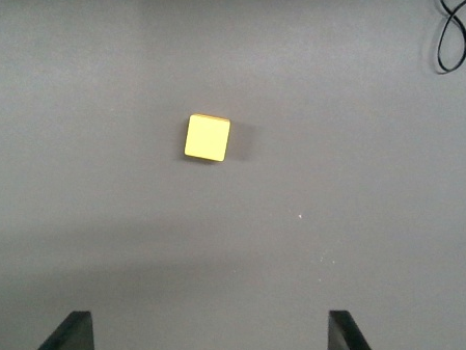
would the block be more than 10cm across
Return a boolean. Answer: false
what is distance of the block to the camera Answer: Close to 50.0cm.
